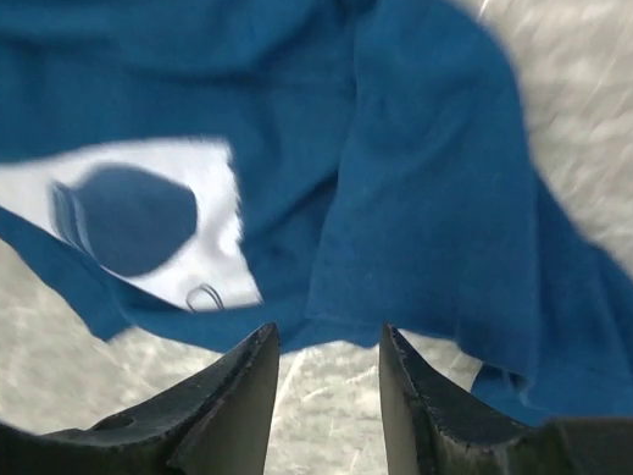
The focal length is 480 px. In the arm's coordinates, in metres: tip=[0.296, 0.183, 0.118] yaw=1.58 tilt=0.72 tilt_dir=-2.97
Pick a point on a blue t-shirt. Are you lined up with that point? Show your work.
Blue t-shirt: pixel (214, 163)
Going straight down, the gripper lands at: (355, 290)
Error right in the image ≈ -0.067 m
Error up in the image ≈ 0.059 m
Image right, in the arm's axes = (cos(yaw), sin(yaw)) = (cos(1.58), sin(1.58)) = (-0.009, 1.000)
Image up, in the arm's axes = (-sin(yaw), cos(yaw)) = (-1.000, -0.009)
Move = error right * image right + error up * image up = -0.067 * (-0.009, 1.000) + 0.059 * (-1.000, -0.009) = (-0.058, -0.068) m
Goal = tip + move = (0.296, 0.183) + (-0.058, -0.068) = (0.238, 0.115) m
Distance to move = sqrt((-0.058)^2 + (-0.068)^2) = 0.089 m
Lined up (within 0.02 m)? 0.089 >= 0.02, so no
